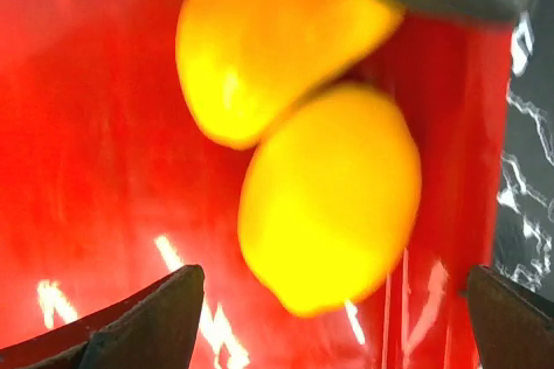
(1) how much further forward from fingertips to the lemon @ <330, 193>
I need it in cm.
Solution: 2.8 cm
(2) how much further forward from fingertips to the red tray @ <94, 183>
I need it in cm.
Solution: 6.7 cm
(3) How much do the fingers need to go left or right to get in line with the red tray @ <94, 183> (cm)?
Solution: 11.1 cm to the left
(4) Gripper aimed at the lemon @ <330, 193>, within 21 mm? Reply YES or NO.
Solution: YES
